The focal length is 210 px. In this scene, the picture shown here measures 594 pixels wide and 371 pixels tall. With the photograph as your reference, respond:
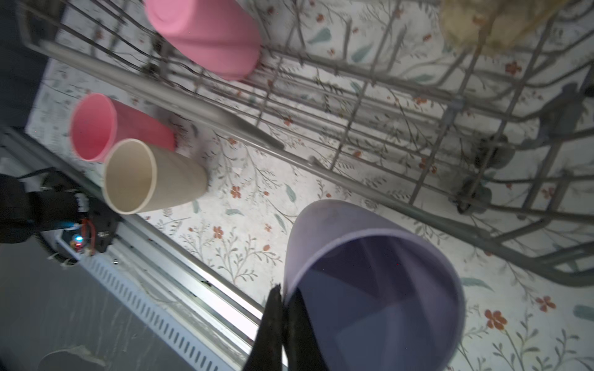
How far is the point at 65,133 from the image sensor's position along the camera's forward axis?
41.9cm

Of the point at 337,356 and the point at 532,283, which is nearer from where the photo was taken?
the point at 337,356

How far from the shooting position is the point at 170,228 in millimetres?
335

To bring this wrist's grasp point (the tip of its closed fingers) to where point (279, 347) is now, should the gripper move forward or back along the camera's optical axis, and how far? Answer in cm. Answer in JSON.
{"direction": "back", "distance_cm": 3.2}

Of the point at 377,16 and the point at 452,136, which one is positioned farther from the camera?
the point at 377,16

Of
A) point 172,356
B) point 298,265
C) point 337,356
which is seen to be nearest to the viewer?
point 298,265

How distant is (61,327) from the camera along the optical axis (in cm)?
38.9

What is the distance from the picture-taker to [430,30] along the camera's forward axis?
24.3 centimetres

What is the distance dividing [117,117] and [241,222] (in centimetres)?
19.1

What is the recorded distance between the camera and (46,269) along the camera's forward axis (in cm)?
41.1

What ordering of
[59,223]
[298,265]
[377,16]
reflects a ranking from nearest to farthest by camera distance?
[298,265]
[377,16]
[59,223]

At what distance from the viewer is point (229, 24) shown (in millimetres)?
213

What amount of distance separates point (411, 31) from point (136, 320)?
55.7cm

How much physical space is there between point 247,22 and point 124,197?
238 millimetres

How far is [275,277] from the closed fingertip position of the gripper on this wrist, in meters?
0.201

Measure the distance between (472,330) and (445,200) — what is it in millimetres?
131

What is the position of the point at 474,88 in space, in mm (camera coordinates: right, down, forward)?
(207, -97, 230)

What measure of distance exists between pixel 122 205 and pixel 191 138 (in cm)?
13.6

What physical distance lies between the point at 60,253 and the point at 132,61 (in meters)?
0.367

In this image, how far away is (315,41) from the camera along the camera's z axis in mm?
281

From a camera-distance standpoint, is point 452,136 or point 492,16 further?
point 452,136

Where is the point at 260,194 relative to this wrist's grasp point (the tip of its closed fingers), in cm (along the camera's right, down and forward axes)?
(-4.0, -3.5, 19.9)

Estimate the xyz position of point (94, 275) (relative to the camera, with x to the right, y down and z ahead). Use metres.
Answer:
(-0.348, 0.156, 0.374)

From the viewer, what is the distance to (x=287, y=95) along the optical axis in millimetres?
289

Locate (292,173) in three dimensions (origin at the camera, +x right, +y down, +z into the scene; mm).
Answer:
(6, -11, 283)

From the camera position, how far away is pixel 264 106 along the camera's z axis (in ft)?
0.971

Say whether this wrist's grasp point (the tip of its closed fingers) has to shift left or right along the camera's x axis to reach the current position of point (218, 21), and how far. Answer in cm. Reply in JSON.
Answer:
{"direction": "left", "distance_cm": 6.8}
